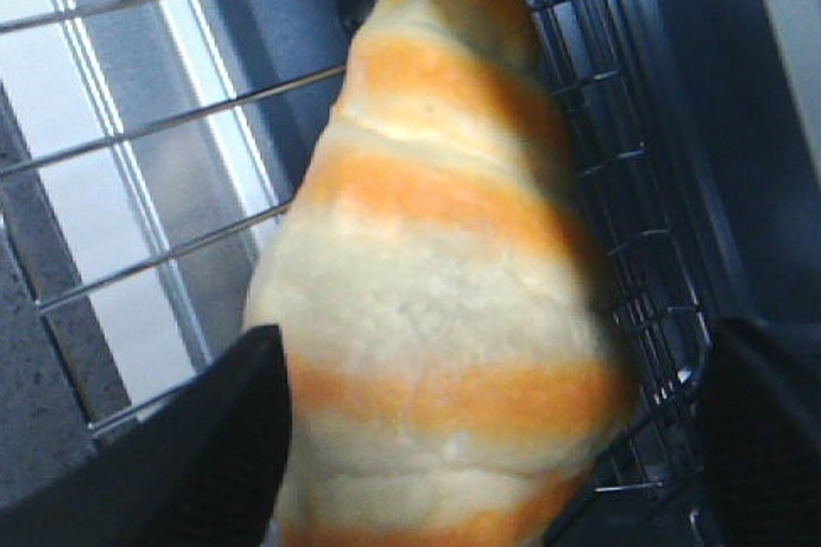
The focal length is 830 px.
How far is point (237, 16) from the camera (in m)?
0.216
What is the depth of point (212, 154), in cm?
19.7
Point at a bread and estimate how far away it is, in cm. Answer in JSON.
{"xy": [433, 282], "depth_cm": 14.4}
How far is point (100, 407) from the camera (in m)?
0.207
